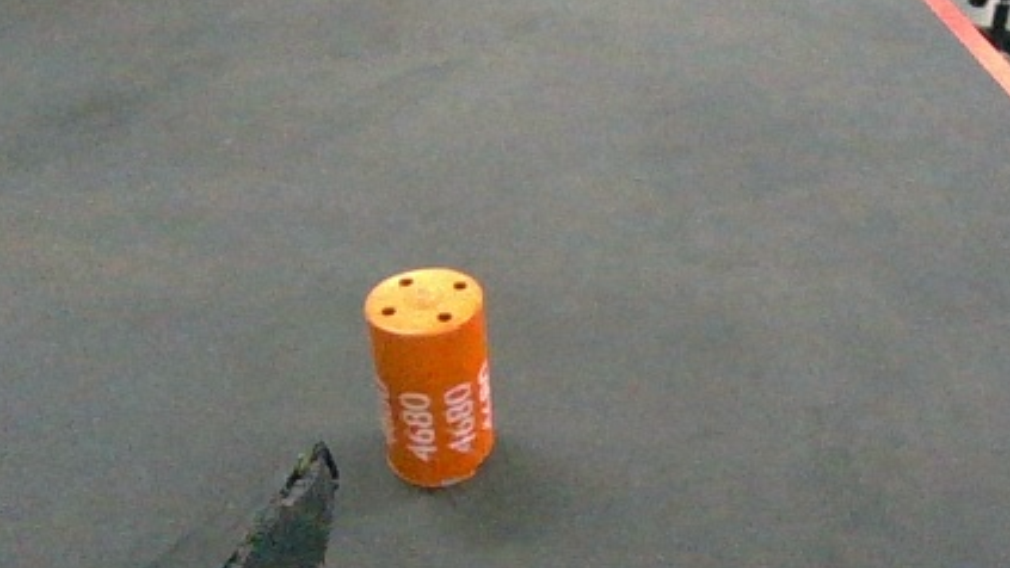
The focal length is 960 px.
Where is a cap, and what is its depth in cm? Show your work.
Position in the image: (426, 301)
Opposite edges: (368, 303), (481, 303)
Span in pixels = 481 - 368 = 113 px
Real span ≈ 4.3 cm
Depth = focal length × real span / span in pixels = 960 × 4.3 / 113 = 36.5 cm
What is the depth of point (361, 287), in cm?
52.9
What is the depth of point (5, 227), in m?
0.582
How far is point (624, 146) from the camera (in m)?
0.715
